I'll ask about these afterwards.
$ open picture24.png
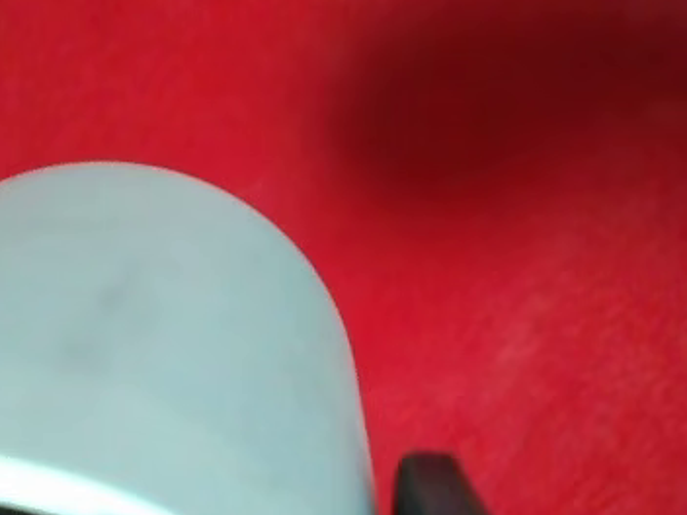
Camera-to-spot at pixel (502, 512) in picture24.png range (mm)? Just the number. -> 319
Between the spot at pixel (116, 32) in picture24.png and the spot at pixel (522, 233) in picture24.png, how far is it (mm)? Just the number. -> 119
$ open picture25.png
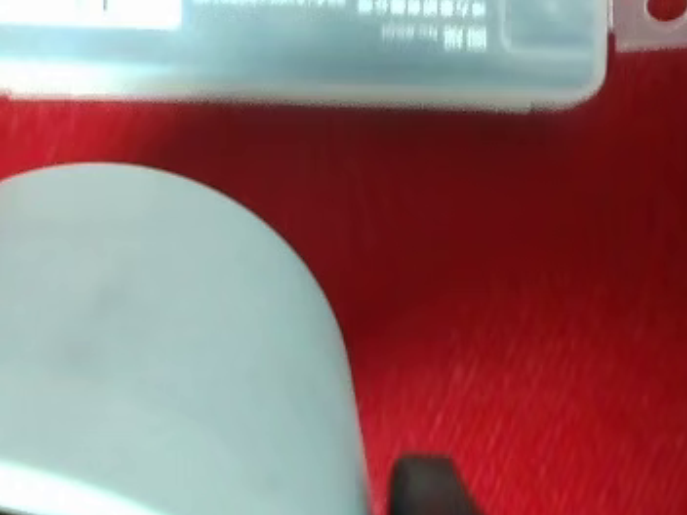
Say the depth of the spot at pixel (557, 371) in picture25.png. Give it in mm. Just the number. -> 236
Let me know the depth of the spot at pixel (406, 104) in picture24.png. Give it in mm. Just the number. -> 311
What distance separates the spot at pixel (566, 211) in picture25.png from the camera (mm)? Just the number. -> 237
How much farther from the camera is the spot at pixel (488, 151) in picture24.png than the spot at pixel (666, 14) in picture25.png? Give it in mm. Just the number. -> 86
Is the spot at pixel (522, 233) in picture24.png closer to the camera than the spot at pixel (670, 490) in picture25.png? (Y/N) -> N
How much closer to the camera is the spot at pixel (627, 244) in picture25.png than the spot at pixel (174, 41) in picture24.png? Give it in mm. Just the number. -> 69
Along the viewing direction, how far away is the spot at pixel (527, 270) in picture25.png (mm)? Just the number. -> 235
